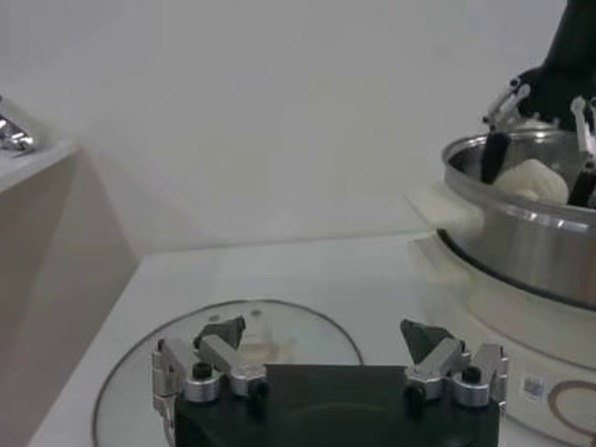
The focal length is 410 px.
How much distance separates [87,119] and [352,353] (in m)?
0.531

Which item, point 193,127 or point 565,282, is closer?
point 565,282

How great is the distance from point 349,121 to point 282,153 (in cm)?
12.1

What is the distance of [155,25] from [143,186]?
0.822 ft

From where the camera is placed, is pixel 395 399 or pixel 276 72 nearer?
pixel 395 399

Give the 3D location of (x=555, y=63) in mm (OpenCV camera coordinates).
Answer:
(204, -126, 316)

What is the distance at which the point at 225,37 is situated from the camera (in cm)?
60.4

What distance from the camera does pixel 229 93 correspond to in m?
0.637

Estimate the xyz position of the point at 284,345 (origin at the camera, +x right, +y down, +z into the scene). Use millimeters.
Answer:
(-15, 145, 484)

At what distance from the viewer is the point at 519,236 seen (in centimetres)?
29.6

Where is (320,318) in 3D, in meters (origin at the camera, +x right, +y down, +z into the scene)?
(0.030, 0.122, 0.524)

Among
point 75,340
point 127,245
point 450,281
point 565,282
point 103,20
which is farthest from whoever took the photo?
point 75,340

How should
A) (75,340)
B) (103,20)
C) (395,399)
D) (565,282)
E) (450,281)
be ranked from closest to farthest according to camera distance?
(395,399)
(565,282)
(450,281)
(103,20)
(75,340)

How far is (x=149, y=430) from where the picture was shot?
392 mm

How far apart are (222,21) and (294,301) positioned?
0.415 meters

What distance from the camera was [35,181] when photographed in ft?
2.231

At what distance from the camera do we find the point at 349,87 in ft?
2.095

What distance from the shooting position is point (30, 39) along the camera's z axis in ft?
1.959

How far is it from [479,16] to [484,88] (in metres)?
0.106

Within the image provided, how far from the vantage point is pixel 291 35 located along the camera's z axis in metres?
0.605

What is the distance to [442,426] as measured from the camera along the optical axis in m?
0.131

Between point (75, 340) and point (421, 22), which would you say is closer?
point (421, 22)

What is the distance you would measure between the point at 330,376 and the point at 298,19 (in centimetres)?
56.6
